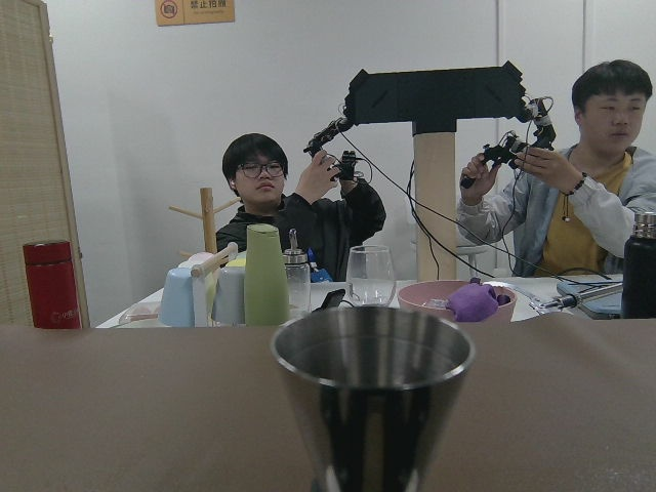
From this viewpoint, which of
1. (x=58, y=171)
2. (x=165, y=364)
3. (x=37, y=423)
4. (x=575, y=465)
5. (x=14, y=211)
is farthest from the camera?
(x=58, y=171)

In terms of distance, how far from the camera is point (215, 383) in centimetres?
49.1

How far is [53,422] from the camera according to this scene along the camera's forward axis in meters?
0.424

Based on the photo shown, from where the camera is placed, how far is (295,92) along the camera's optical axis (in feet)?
7.942

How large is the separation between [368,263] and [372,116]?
1.970ft

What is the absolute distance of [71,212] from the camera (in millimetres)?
1773

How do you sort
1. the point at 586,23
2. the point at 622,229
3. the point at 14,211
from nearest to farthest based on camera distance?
1. the point at 622,229
2. the point at 14,211
3. the point at 586,23

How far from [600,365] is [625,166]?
111.8 cm

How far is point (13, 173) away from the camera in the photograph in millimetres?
1526

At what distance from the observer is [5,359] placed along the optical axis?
0.579 m

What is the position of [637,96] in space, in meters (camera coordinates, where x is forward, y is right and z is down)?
(1.264, 0.822, -0.405)

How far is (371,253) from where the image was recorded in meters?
0.704

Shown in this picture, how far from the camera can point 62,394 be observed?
0.479m

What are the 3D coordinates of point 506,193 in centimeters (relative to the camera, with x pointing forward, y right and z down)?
(165.7, 61.9, -19.3)

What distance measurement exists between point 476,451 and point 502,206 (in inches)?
53.00

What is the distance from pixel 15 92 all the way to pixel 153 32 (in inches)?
40.20

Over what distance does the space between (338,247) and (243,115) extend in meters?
1.259

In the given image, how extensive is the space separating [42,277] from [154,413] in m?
0.391

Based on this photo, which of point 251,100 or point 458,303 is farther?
point 251,100

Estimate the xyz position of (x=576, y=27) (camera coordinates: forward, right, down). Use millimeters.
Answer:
(2332, 1218, -1089)

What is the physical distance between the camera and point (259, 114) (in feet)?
8.008

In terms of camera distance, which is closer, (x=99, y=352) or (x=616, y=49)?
(x=99, y=352)
